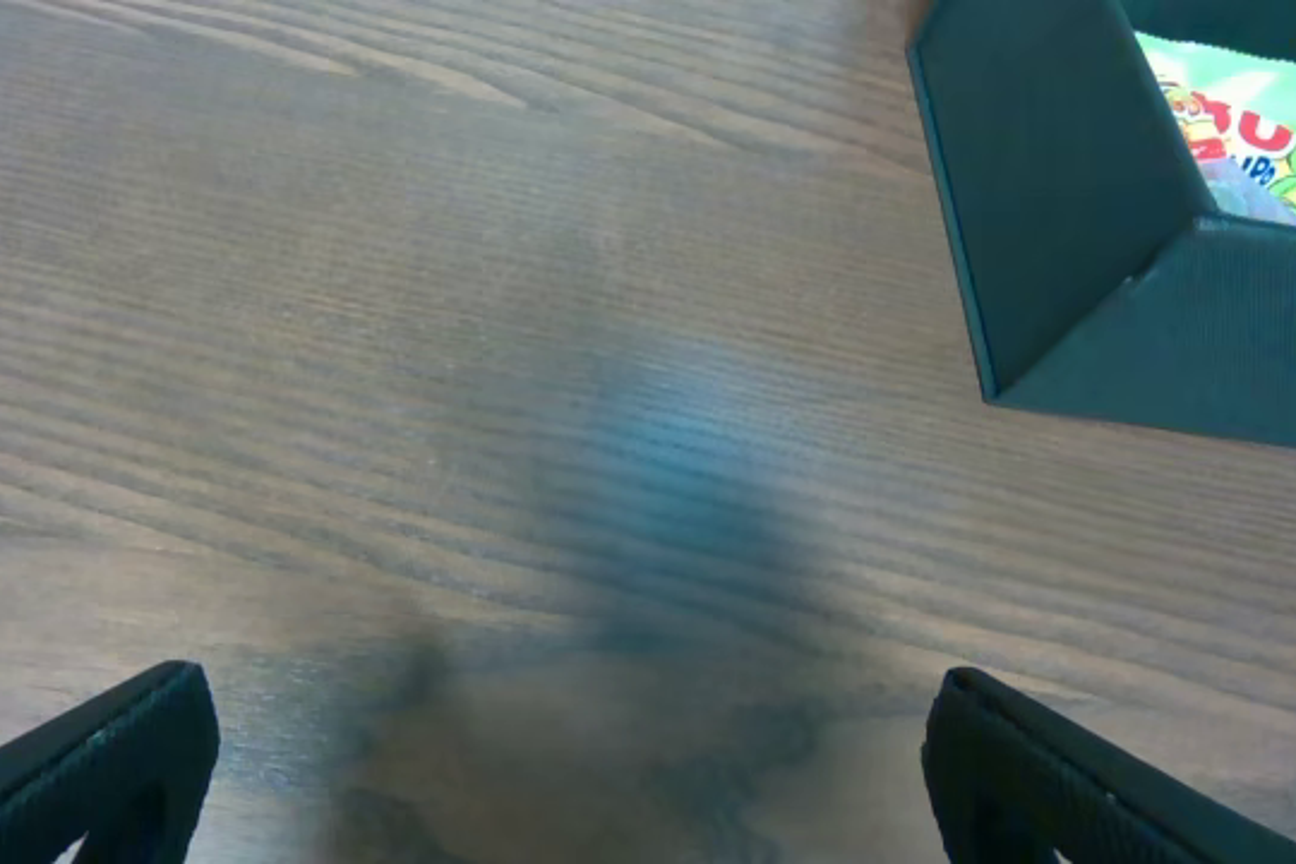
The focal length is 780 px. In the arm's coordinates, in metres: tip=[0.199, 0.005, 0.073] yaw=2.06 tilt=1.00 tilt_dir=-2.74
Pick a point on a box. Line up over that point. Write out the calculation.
Box: pixel (1143, 298)
Spot straight below the gripper: (507, 790)
Offset right in the image ≈ 0.153 m
Offset up in the image ≈ 0.110 m
Image right, in the arm's axes = (cos(yaw), sin(yaw)) = (cos(2.06), sin(2.06)) = (-0.470, 0.883)
Image up, in the arm's axes = (-sin(yaw), cos(yaw)) = (-0.883, -0.470)
Move = offset right * image right + offset up * image up = 0.153 * (-0.470, 0.883) + 0.110 * (-0.883, -0.470) = (-0.169, 0.083) m
Target = tip + move = (0.199, 0.005) + (-0.169, 0.083) = (0.030, 0.088) m
Length of the move = sqrt((-0.169)^2 + 0.083^2) = 0.188 m
Lined up before moving (within 0.02 m)? 0.188 >= 0.02, so no
